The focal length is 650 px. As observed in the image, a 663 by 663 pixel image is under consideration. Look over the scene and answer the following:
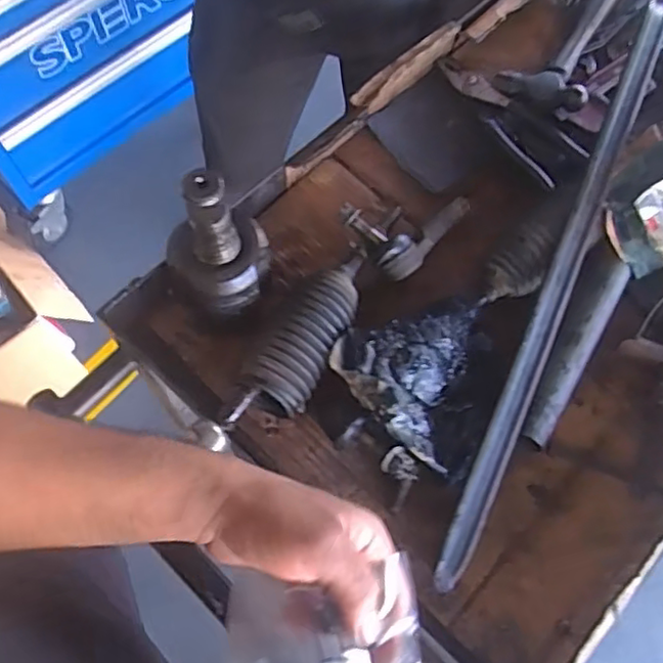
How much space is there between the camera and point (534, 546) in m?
0.524

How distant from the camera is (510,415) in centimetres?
53.2

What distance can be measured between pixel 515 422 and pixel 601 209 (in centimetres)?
21.6

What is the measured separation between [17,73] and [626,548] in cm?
120.2

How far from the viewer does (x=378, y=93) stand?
2.148ft

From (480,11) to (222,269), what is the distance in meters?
0.454

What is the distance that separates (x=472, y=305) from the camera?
57.9cm

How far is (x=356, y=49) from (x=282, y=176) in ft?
1.092

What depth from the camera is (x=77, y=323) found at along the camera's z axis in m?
1.375

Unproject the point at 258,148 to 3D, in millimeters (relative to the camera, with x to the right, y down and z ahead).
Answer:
(-112, -281, 996)

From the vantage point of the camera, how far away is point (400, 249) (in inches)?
23.07

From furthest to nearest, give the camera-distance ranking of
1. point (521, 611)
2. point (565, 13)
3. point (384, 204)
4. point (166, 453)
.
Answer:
point (565, 13), point (384, 204), point (521, 611), point (166, 453)

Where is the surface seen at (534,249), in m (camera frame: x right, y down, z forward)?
(0.181, -0.073, 0.577)

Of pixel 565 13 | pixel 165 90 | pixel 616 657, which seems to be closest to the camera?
pixel 565 13

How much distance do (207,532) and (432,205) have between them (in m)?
0.410

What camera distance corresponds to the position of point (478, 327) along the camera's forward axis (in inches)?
23.33

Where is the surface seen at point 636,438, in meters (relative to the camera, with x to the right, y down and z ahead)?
(0.266, 0.093, 0.564)

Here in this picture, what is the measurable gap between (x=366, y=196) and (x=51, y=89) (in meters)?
0.879

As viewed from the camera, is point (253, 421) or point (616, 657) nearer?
point (253, 421)

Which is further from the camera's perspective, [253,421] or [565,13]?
[565,13]

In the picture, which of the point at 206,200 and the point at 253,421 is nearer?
the point at 206,200

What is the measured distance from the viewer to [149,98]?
1464 millimetres

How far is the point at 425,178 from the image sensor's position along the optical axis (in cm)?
67.0
